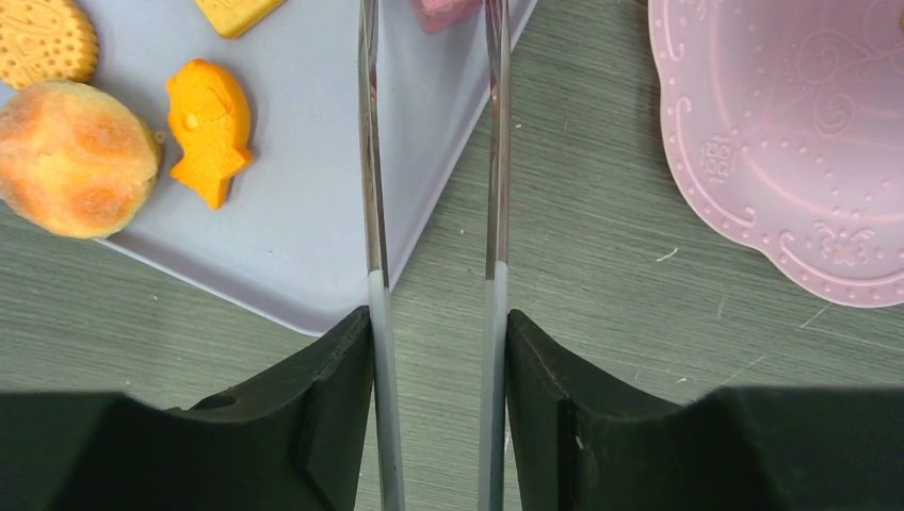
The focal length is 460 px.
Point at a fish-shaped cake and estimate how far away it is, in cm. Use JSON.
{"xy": [207, 128], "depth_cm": 20.1}
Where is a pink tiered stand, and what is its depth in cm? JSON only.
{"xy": [790, 139], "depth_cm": 22.1}
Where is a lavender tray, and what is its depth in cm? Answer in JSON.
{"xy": [321, 257], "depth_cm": 23.2}
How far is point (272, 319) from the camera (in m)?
0.23
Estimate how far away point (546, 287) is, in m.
0.24
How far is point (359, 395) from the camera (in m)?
0.12
